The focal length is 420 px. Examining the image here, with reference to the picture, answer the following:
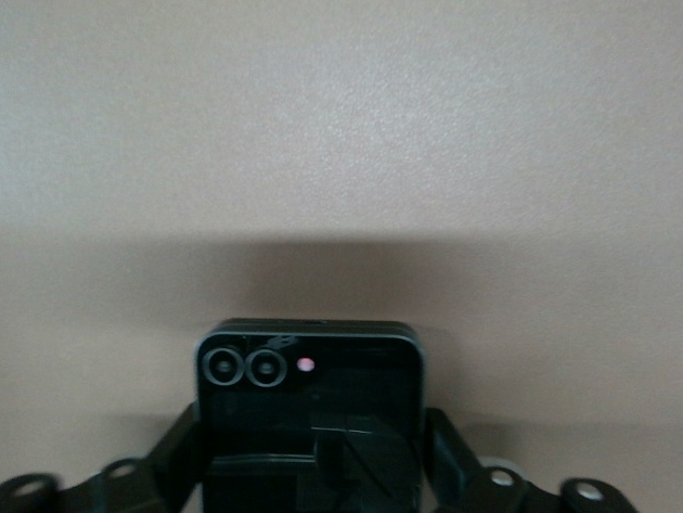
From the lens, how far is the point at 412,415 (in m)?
0.127

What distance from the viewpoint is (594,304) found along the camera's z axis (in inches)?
5.21

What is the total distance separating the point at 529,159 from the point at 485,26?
0.137 ft

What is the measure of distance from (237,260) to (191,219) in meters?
0.020

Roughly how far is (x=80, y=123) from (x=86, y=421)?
0.336 feet

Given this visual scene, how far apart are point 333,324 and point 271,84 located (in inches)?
3.04

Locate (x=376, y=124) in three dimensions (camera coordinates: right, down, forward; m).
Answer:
(0.011, -0.041, 0.130)

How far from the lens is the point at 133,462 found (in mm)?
113

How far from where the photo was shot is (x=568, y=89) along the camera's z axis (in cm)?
12.5

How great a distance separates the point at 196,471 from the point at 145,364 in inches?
1.55

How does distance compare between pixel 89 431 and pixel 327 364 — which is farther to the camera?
pixel 89 431

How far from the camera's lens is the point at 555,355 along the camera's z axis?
0.135m

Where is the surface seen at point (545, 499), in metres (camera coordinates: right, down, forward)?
(0.050, 0.059, 0.101)

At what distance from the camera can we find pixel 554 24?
0.123 metres

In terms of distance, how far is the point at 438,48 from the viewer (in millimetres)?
126

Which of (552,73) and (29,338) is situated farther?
(29,338)

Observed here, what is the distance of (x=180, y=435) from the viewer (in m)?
0.129

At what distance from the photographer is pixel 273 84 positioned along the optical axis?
0.426 ft

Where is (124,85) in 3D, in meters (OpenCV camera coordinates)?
(-0.069, -0.054, 0.133)

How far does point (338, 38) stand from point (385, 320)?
89 millimetres

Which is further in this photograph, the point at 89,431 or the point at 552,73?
the point at 89,431
